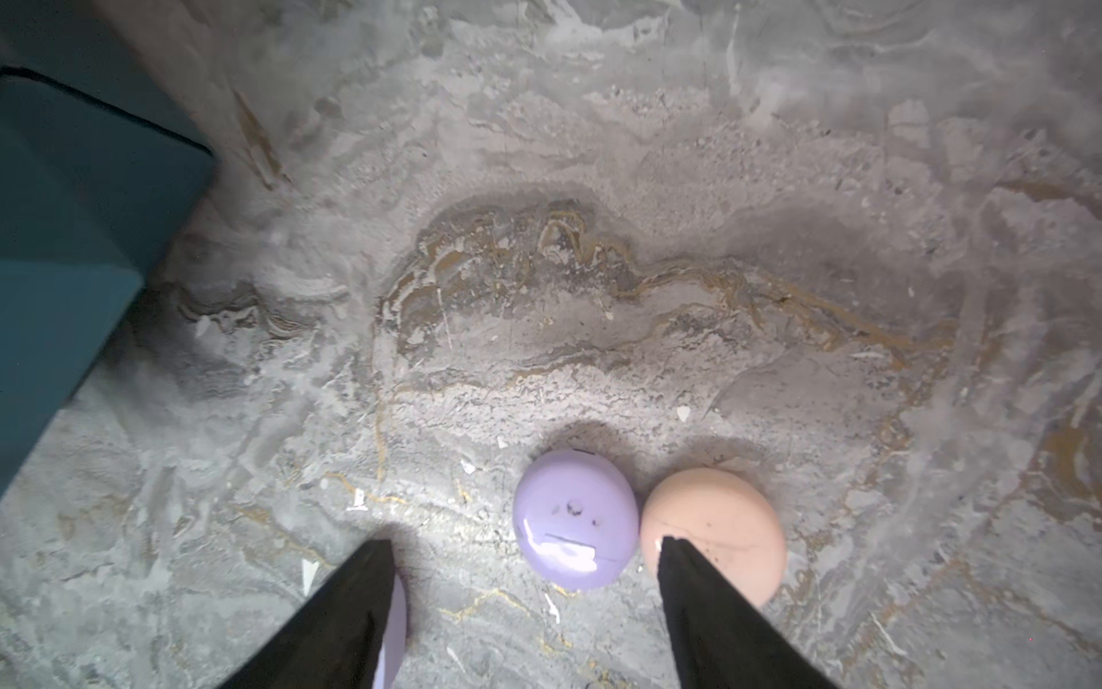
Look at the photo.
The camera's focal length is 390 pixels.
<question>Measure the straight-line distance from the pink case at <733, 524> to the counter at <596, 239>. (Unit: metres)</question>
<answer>The distance is about 0.111 metres.</answer>
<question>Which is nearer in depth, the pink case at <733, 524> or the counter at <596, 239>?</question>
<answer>The pink case sits closer.</answer>
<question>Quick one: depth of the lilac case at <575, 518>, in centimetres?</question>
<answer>The lilac case at <575, 518> sits about 14.4 centimetres away.</answer>
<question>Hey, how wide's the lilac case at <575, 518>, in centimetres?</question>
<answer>Somewhere near 4.9 centimetres.</answer>
